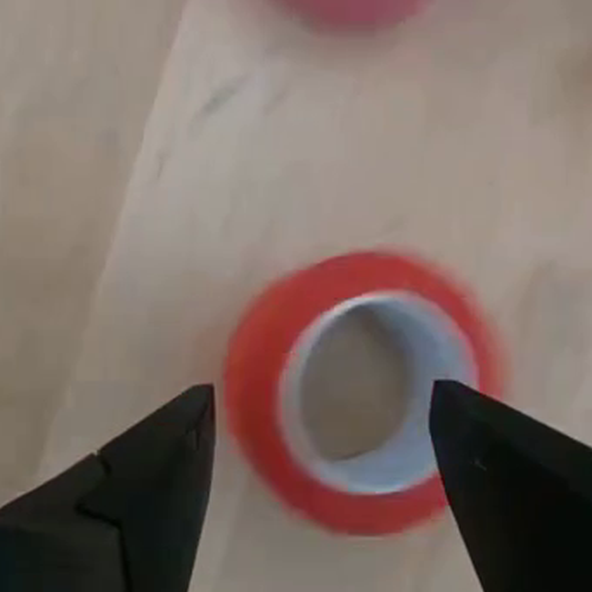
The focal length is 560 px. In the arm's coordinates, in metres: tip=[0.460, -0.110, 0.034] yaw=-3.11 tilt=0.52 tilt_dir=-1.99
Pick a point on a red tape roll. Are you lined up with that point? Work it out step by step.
Red tape roll: at (360, 392)
Where the gripper would land: (308, 400)
Error right in the picture ≈ 0.023 m
Error up in the picture ≈ 0.000 m
Picture right, in the arm's axes = (cos(yaw), sin(yaw)) = (cos(-3.11), sin(-3.11)) = (-1.000, -0.032)
Picture up, in the arm's axes = (-sin(yaw), cos(yaw)) = (0.032, -1.000)
Move = error right * picture right + error up * picture up = 0.023 * (-1.000, -0.032) + 0.000 * (0.032, -1.000) = (-0.023, -0.001) m
Target = tip + move = (0.460, -0.110) + (-0.023, -0.001) = (0.437, -0.111) m
Distance to move = sqrt((-0.023)^2 + (-0.001)^2) = 0.023 m
Lined up (within 0.02 m)? 0.023 >= 0.02, so no
